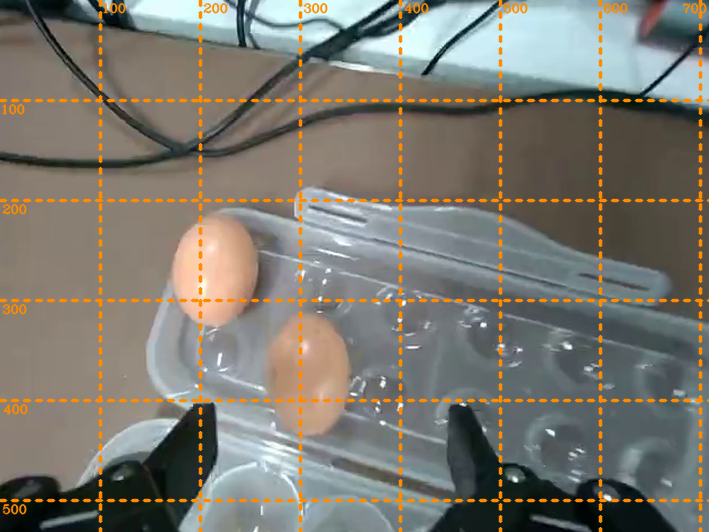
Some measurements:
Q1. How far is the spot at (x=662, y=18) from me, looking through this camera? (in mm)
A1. The depth is 244 millimeters.

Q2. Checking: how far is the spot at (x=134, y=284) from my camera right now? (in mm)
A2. Its depth is about 259 millimeters.

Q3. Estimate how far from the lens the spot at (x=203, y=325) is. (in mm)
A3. Estimated at 244 millimeters.

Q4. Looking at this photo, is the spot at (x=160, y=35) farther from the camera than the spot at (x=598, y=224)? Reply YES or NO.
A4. YES

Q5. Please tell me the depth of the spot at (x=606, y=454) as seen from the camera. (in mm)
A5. Roughly 219 millimeters from the viewpoint.

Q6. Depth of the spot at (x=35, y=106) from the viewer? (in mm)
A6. The spot at (x=35, y=106) sits about 286 millimeters away.

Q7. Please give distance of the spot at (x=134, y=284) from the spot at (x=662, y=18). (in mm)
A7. Approximately 337 millimeters.

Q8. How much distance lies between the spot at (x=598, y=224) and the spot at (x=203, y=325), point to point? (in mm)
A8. About 228 millimeters apart.

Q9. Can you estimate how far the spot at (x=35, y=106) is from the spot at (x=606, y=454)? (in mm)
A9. Estimated: 397 millimeters.

